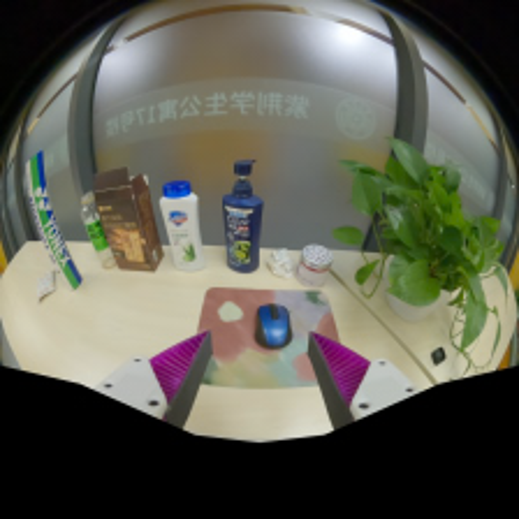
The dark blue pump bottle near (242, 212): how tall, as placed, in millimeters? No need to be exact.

About 235 mm

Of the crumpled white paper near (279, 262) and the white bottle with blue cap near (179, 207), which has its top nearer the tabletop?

The crumpled white paper

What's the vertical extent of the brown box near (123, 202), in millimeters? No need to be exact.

About 243 mm

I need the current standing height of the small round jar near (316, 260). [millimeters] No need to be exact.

About 72 mm

